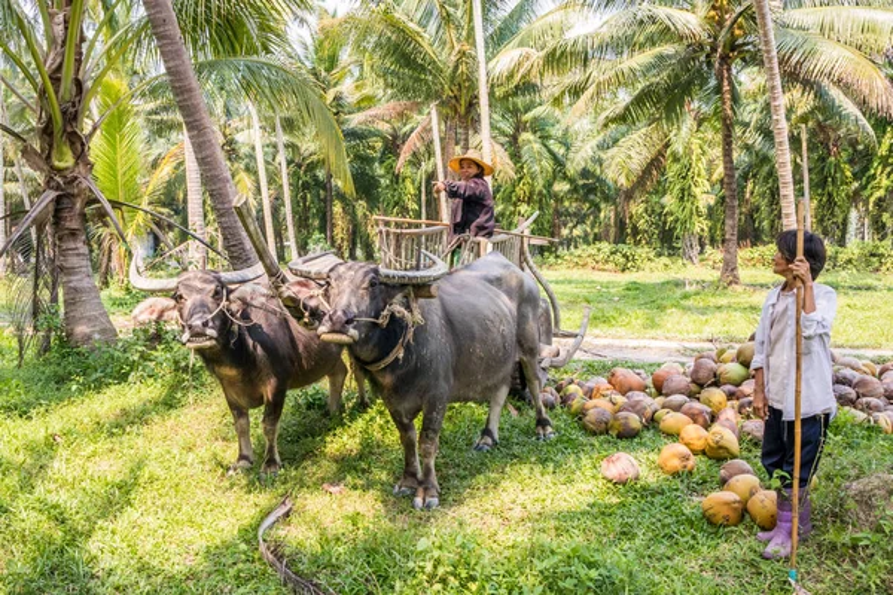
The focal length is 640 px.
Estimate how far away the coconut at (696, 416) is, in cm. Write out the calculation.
Edges: (681, 406), (711, 422)
True size ≈ 28.5 cm
Apparent size = sqrt((711 - 681)^2 + (422 - 406)^2) = 34 px
Distance from the camera = focal length * true size / apparent size = 640 * 28.5 / 34 = 536.5 cm
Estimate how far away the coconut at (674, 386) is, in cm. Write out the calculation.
Edges: (662, 385), (692, 385)
True size ≈ 27.8 cm
Apparent size = 692 - 662 = 30 px
Distance from the camera = focal length * true size / apparent size = 640 * 27.8 / 30 = 593.1 cm
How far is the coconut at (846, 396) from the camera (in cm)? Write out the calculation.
Edges: (834, 395), (857, 395)
True size ≈ 19.9 cm
Apparent size = 857 - 834 = 23 px
Distance from the camera = focal length * true size / apparent size = 640 * 19.9 / 23 = 553.7 cm
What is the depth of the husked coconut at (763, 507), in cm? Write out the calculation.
Edges: (761, 489), (762, 531)
True size ≈ 24.0 cm
Apparent size = sqrt((762 - 761)^2 + (531 - 489)^2) = 42 px
Distance from the camera = focal length * true size / apparent size = 640 * 24.0 / 42 = 365.7 cm
